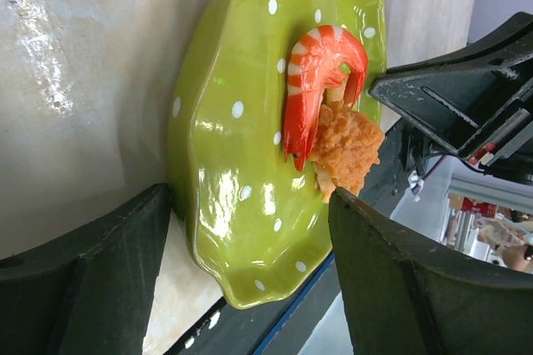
Increasing the gripper's distance from the shrimp requires a lateral move to the left.
Considering only the image's vertical axis, the way the shrimp lies from the green plate near (252, 209) is up.
